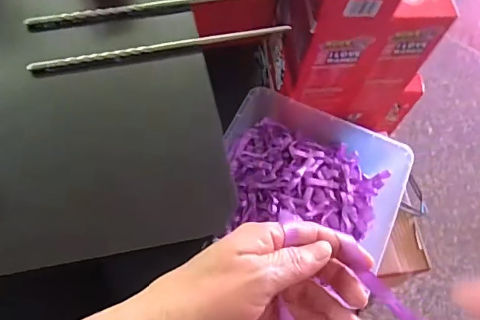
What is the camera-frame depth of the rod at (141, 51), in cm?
37.1
